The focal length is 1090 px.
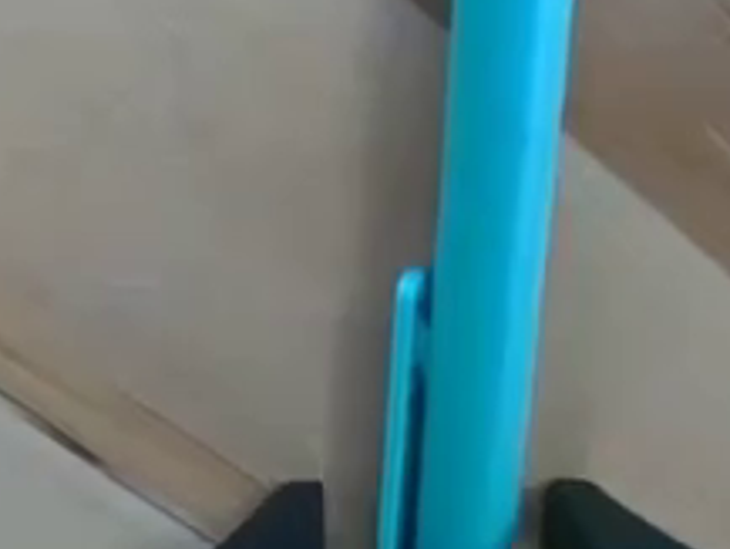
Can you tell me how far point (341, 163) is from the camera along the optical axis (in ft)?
0.30

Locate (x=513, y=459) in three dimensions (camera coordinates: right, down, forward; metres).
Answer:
(0.013, 0.017, 0.097)

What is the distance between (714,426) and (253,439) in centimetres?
4.4

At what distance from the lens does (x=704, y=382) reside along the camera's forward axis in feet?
0.33

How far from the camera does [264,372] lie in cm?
9.8

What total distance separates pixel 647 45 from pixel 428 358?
0.104ft

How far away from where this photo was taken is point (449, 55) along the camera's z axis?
0.09 m

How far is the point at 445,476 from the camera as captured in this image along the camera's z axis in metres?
0.10

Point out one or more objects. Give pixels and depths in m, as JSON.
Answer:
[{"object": "teal pen", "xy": [499, 173], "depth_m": 0.086}]

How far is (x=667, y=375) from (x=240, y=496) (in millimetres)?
42

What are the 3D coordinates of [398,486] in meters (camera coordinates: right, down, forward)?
(0.003, 0.020, 0.101)

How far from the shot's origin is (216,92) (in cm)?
8.9

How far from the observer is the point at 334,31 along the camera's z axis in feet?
0.29

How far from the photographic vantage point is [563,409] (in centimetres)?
10.1

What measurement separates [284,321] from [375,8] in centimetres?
2.8
